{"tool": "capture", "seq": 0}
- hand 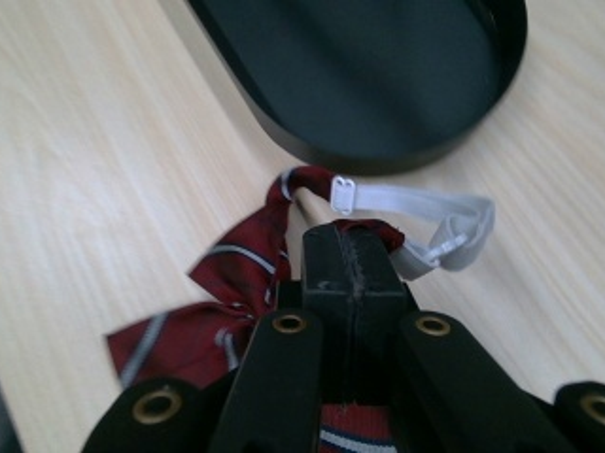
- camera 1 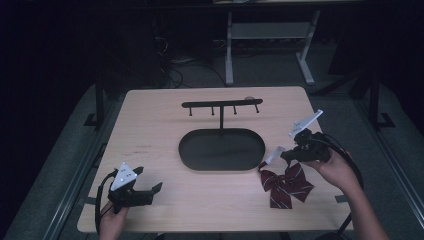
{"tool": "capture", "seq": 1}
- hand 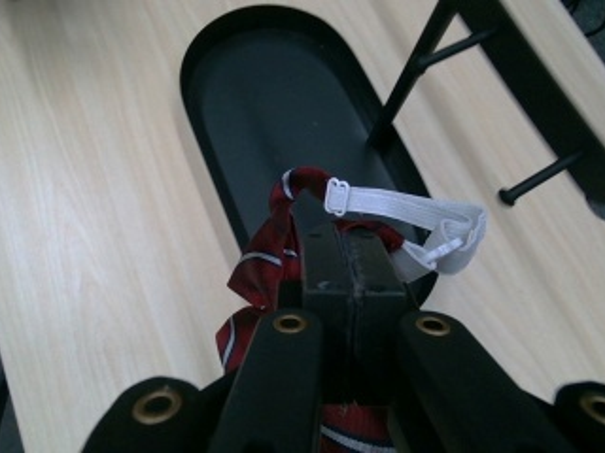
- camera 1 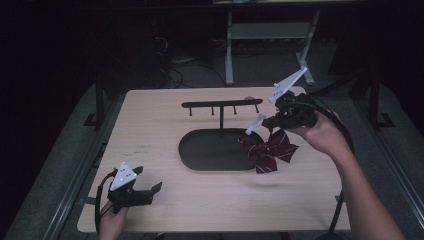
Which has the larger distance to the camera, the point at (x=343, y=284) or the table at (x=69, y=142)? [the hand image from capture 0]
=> the table at (x=69, y=142)
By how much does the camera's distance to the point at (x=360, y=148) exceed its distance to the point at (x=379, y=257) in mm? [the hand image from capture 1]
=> 270 mm
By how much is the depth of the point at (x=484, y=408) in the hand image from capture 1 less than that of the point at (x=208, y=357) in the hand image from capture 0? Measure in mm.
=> 148 mm
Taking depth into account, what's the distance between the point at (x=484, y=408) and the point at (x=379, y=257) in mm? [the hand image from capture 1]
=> 42 mm
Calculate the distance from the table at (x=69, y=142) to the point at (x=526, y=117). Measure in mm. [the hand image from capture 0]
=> 262 mm
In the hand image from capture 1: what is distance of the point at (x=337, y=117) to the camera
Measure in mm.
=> 368 mm
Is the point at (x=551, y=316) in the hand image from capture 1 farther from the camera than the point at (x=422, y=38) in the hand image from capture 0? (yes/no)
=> yes
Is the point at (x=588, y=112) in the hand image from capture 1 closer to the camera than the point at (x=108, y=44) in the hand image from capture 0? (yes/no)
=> no
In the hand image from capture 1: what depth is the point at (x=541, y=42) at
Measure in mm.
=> 422 mm
